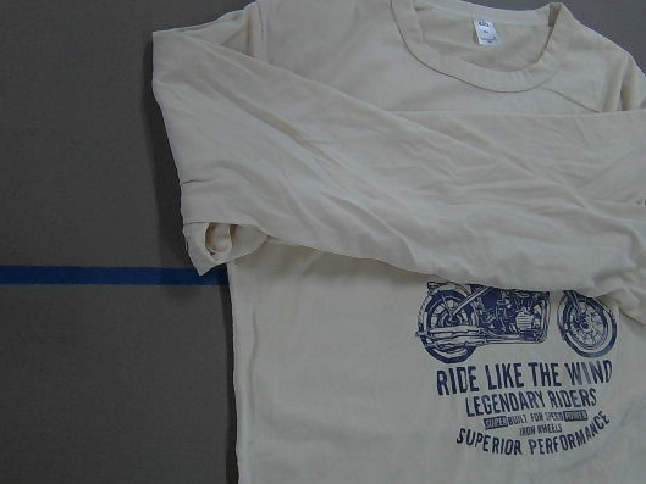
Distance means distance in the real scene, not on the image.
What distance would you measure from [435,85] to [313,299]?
20.1cm

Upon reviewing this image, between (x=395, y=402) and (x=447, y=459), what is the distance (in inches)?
1.96

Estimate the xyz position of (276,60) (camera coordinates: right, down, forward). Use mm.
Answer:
(-32, -124, 393)

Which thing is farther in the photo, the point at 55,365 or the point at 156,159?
the point at 156,159

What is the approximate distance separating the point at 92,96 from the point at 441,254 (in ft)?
0.79

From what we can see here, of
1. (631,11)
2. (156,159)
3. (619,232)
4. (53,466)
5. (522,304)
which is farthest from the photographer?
(631,11)

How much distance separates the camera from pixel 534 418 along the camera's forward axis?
0.39 meters

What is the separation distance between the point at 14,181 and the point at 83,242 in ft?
0.16

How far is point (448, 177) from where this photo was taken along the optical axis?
0.41 metres

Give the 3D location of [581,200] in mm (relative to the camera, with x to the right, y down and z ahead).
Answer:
(208, -33, 455)

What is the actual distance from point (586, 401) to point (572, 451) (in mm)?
39

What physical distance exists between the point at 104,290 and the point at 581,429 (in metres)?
0.34

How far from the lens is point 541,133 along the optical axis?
0.47m

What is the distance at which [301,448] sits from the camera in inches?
12.76

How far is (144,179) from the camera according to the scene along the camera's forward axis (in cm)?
33.5

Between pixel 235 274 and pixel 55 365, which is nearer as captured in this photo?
pixel 55 365

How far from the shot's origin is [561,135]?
1.555 ft

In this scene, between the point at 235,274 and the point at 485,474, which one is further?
the point at 485,474

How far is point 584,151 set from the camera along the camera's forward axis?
0.48 m

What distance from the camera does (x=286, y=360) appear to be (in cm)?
33.5

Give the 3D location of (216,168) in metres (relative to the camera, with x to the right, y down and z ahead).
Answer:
(-0.063, -0.043, 0.338)

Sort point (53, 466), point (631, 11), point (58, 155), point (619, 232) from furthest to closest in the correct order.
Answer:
point (631, 11), point (619, 232), point (58, 155), point (53, 466)

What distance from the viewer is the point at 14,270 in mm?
294
